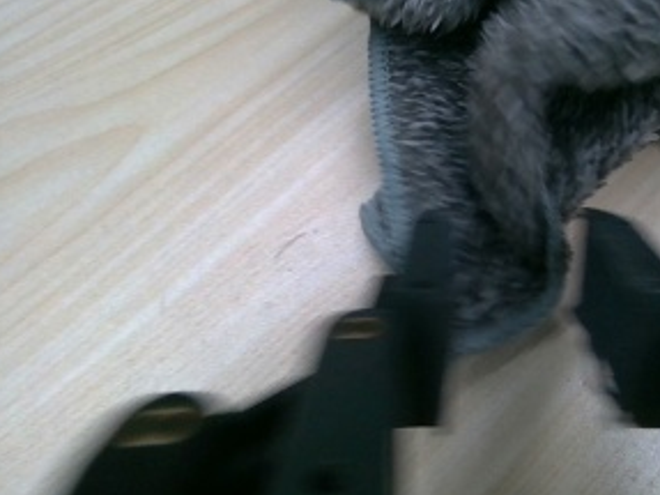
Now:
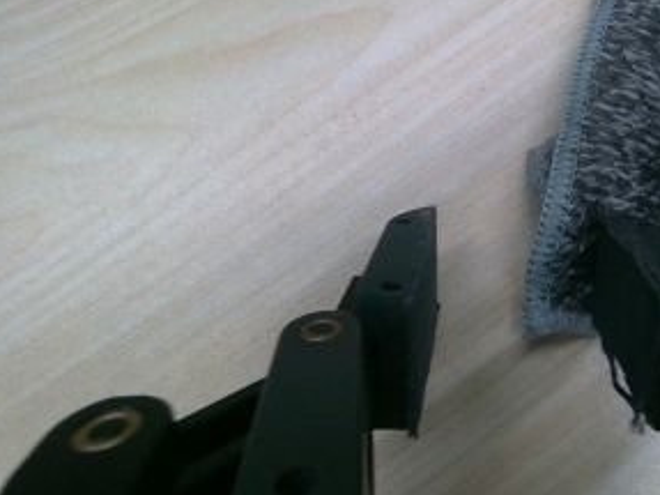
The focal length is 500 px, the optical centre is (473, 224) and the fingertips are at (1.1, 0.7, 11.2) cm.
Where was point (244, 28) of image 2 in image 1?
out of view
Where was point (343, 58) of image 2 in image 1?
[96, 175]
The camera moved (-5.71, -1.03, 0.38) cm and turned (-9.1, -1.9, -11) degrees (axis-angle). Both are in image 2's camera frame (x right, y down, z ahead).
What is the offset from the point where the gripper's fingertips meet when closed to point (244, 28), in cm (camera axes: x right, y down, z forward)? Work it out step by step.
In image 1: out of view, so can't triangulate
Depth by eye ≈ 12.8 cm
Right of the camera = (x - centre x) · depth / focal length = (244 - 473) · 12.8 / 500 = -5.9 cm
Down from the camera = (y - centre y) · depth / focal length = (28 - 224) · 12.8 / 500 = -5.0 cm
From the fingertips = (right, down, depth) - fingertips = (-5.9, -5.0, 12.8) - (1.1, 0.7, 11.2) = (-7.0, -5.7, 1.6) cm
Between the fingers? no
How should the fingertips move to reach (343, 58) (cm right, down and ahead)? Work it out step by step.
In image 1: (96, 175)
Lens distortion: small
With the camera's turn undone = (96, 175) rotated by (9.1, 1.9, 11) degrees = (131, 24)
Disparity in x = 131 - 343 = -212 px
Pixels from centre = 131 - 473 = -342 px
Depth = (focal length · move right - pixels from centre · move ahead) / disparity = (500 · (-5.71) - (-342) · 0.38) / (-212) = (-2855 - (-129.96)) / (-212) = -2725.04 / (-212) = 12.9 cm
Right of the camera = (x - centre x) · depth / focal length = (343 - 473) · 12.9 / 500 = -3.4 cm
Down from the camera = (y - centre y) · depth / focal length = (58 - 224) · 12.9 / 500 = -4.3 cm
From the fingertips = (right, down, depth) - fingertips = (-3.4, -4.3, 12.9) - (1.1, 0.7, 11.2) = (-4.5, -5.0, 1.7) cm
Between the fingers? no
